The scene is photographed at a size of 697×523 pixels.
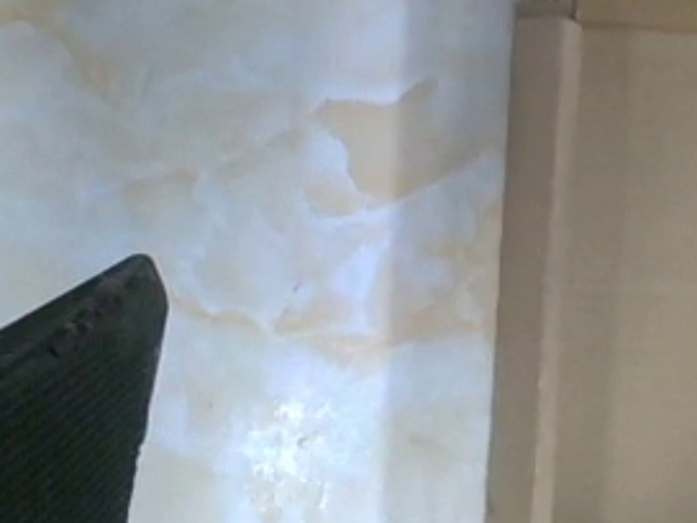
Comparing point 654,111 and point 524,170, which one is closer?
point 524,170

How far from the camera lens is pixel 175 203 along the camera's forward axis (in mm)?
287

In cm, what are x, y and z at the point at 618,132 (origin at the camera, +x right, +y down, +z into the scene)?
(7.2, -3.4, 28.6)

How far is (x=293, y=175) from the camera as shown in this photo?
0.29m

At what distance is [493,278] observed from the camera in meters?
0.29

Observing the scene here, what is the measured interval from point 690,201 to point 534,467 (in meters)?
0.10

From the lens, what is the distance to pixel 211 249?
290 millimetres

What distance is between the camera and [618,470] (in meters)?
0.31

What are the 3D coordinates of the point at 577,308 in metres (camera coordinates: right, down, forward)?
(0.062, 0.013, 0.296)

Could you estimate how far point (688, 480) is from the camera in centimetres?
30.8

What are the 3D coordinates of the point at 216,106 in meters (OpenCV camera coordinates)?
(-0.032, -0.039, 0.281)

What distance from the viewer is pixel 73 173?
28.4 centimetres

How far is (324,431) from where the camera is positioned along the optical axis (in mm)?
302

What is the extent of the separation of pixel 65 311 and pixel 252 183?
16.2 cm

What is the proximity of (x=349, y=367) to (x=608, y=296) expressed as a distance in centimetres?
7.1

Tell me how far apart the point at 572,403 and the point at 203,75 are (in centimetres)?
13.1

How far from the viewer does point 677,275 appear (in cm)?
29.5

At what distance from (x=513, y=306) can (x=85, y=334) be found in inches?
6.26

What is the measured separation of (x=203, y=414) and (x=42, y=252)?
0.190 feet
